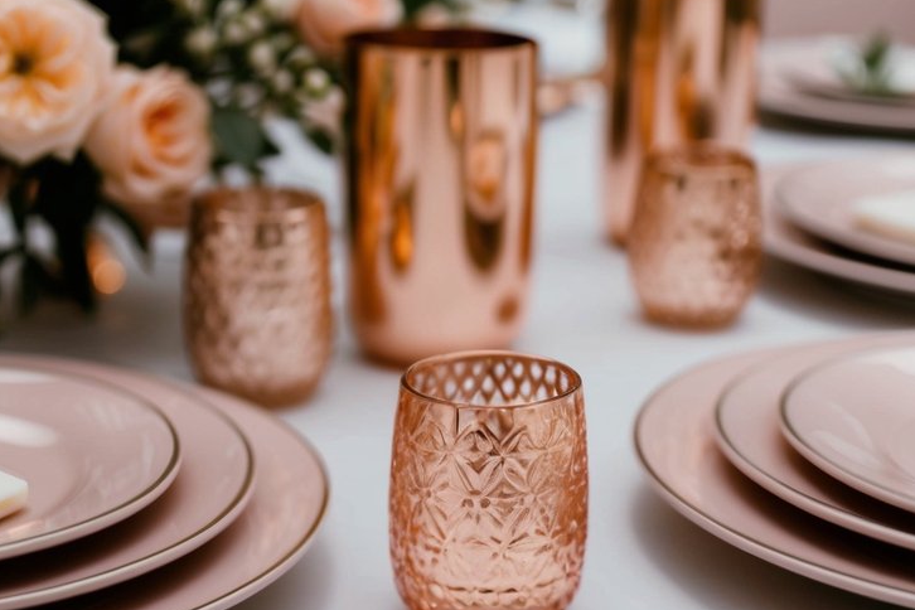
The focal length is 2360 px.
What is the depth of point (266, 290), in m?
0.891
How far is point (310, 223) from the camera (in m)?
0.893
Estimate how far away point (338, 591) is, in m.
0.773
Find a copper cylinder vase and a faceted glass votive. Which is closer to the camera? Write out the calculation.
Copper cylinder vase: at (439, 187), depth ≈ 92.1 cm
Faceted glass votive: at (488, 493), depth ≈ 70.2 cm
Comparison: 70.2 < 92.1
Answer: faceted glass votive
